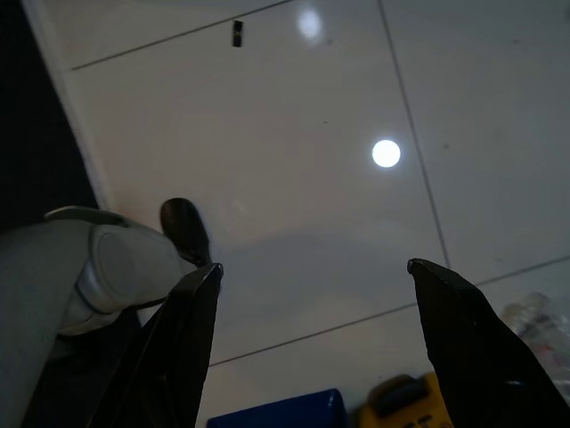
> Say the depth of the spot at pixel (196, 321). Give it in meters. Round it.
The camera is 0.08 m from the spot at pixel (196, 321).
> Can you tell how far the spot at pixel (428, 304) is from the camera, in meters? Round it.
0.10 m.
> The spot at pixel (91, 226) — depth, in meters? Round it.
Around 0.27 m.
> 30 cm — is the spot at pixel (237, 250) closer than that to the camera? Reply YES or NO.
NO.
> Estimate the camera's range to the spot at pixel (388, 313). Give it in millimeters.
It's roughly 669 mm from the lens.
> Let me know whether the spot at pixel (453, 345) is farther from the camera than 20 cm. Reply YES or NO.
NO.
